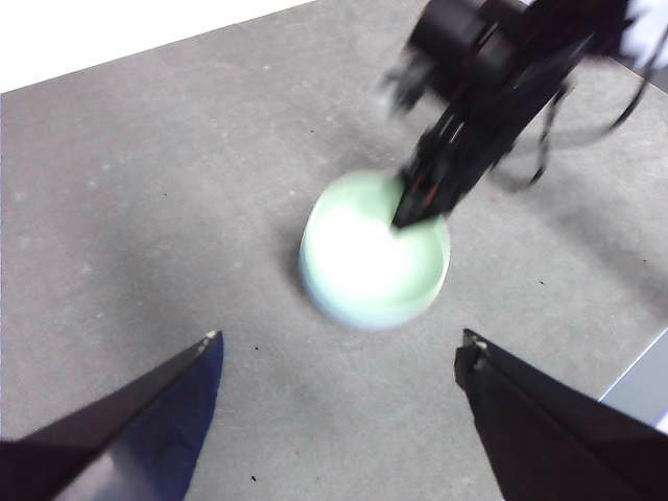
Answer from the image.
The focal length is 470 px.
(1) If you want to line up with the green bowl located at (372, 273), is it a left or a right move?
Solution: That's right.
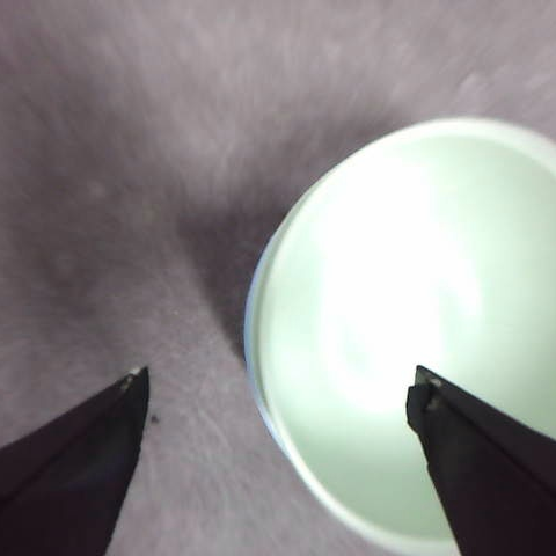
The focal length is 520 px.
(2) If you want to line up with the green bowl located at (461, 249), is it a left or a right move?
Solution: That's right.
